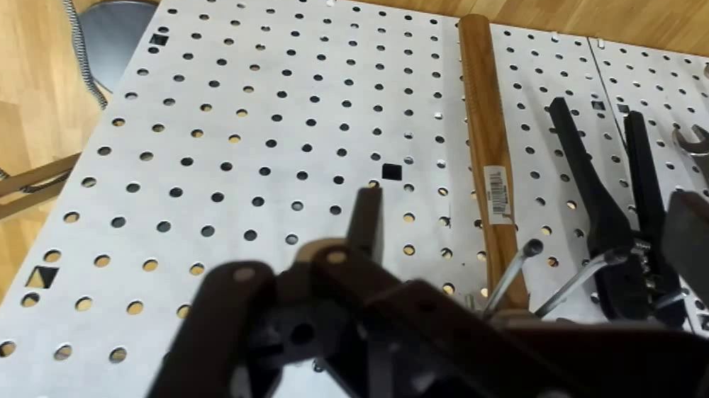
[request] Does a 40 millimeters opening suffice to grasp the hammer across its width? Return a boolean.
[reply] True
